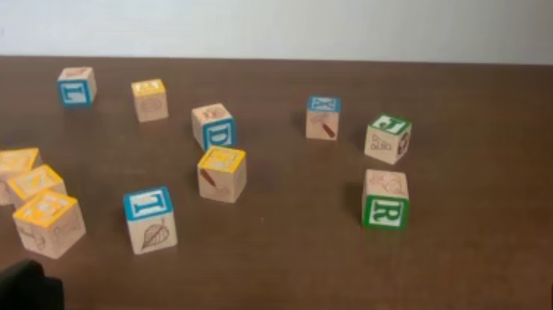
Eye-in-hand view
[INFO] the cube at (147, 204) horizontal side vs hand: left
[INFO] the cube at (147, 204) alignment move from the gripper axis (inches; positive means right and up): -3.7, -4.7
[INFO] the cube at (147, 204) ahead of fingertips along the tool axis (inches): 7.8
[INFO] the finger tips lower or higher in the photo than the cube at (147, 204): lower
